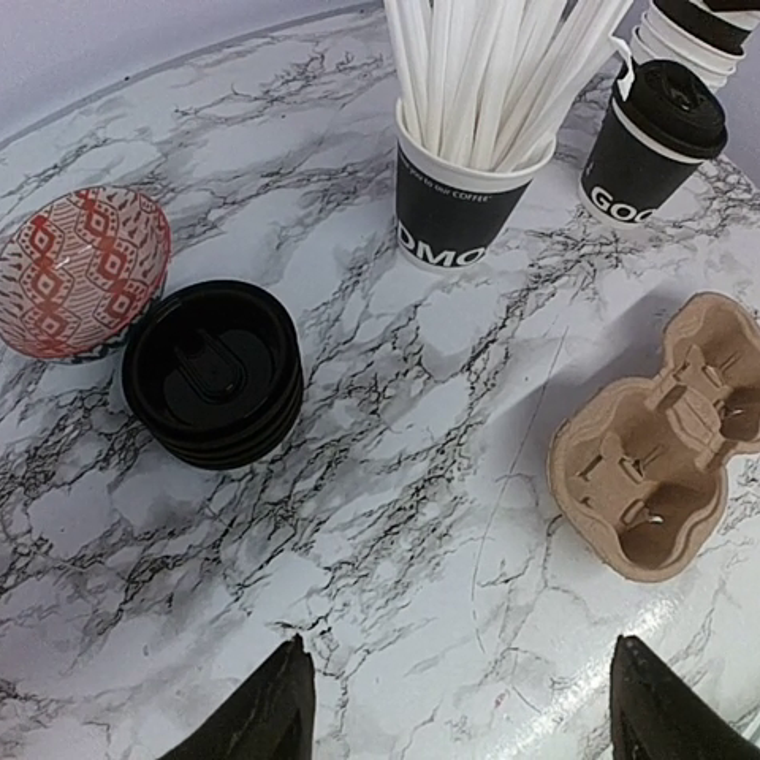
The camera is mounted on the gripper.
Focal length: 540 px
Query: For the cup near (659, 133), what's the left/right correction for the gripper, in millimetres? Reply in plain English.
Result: The lateral shift required before the jaws line up with the cup near (659, 133) is 129 mm right.
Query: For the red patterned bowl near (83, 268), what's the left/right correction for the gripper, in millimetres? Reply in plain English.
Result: The lateral shift required before the jaws line up with the red patterned bowl near (83, 268) is 242 mm left.
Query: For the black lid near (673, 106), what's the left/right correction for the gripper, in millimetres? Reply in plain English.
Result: The lateral shift required before the jaws line up with the black lid near (673, 106) is 140 mm right.
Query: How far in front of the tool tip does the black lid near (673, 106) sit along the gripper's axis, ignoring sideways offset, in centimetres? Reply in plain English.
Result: Depth-wise, along the approach, the black lid near (673, 106) lies in front of the fingers by 28.3 cm.
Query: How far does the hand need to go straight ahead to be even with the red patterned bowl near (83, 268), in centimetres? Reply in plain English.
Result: The forward offset of the red patterned bowl near (83, 268) from the gripper's fingertips along the tool axis is 22.5 cm.
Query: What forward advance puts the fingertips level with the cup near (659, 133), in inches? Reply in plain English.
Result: The fingertips would draw even with the cup near (659, 133) after a forward move of 11.0 in.
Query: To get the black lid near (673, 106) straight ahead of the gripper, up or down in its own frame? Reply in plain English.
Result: To aim directly at the black lid near (673, 106), the end effector must shift, in its own frame, up.
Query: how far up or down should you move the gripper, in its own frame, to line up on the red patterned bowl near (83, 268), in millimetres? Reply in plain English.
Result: The TCP, moving up or down in the gripper's own frame to center on the red patterned bowl near (83, 268), needs to go 42 mm up.
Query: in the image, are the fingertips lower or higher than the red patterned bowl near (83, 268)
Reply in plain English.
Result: The fingertips are lower in the image.
